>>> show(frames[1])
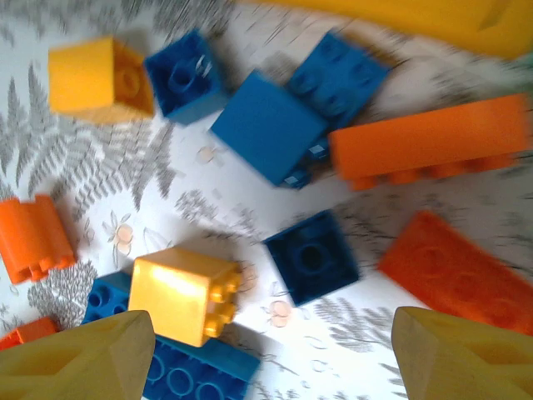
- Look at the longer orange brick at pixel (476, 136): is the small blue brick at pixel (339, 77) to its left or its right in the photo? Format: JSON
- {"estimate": "left"}
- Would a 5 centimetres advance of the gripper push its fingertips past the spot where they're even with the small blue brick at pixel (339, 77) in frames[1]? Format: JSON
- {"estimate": false}
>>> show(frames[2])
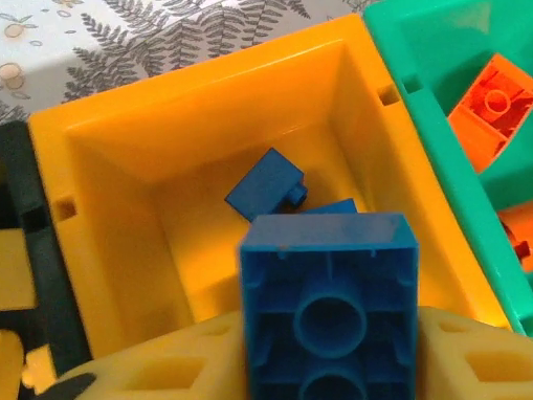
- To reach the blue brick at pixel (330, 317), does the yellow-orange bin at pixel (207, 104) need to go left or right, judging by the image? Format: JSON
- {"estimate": "right"}
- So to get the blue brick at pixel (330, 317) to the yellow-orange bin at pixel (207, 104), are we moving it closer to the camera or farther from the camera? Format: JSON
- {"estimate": "farther"}
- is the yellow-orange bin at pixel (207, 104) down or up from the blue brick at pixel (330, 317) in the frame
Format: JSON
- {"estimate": "up"}
